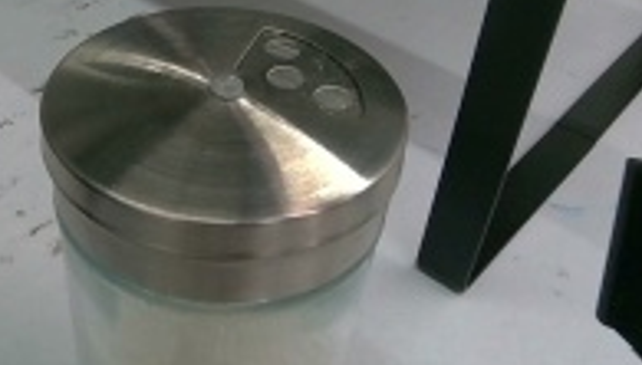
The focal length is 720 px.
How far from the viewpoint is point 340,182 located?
0.085 meters

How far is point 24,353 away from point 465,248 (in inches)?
4.60

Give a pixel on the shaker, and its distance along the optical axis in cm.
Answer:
[225,277], 8.4 cm

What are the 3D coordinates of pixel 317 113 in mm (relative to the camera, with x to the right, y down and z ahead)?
(-1, -9, 94)

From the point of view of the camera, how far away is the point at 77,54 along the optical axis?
0.097m

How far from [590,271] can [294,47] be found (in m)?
0.149

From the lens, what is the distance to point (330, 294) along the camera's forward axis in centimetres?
9.5

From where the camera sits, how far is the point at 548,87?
29.3cm

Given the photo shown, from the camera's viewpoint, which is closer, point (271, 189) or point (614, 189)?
point (271, 189)

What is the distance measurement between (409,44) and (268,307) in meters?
0.231

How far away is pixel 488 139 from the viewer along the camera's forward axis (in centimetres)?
17.5

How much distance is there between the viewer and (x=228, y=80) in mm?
97

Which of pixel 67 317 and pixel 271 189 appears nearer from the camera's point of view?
pixel 271 189

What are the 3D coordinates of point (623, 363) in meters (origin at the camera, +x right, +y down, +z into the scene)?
(0.075, 0.045, 0.201)

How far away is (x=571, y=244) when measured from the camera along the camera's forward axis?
0.230 m

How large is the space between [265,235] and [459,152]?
11.0 cm

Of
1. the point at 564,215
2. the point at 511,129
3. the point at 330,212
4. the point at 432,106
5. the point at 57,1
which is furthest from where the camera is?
the point at 57,1

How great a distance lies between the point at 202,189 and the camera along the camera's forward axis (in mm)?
81
